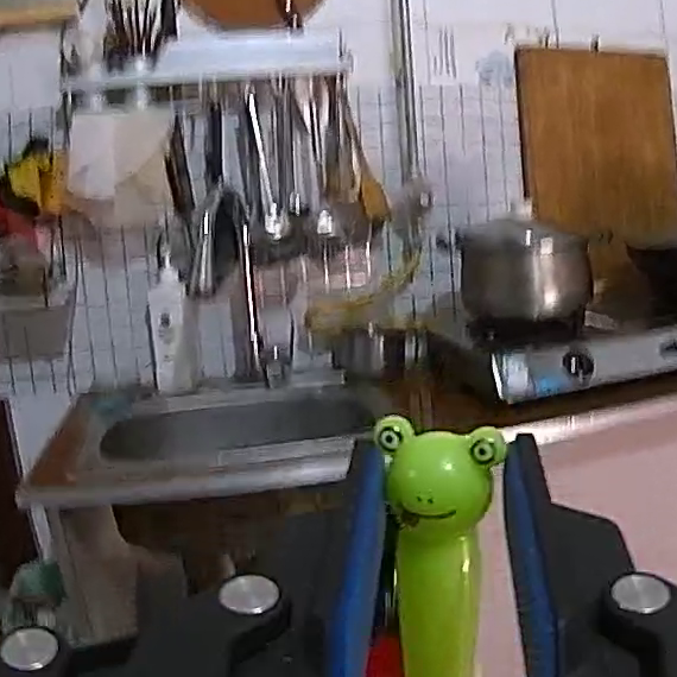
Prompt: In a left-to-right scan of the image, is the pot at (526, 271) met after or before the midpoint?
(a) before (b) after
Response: b

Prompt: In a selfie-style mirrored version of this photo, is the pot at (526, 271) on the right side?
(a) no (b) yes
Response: a

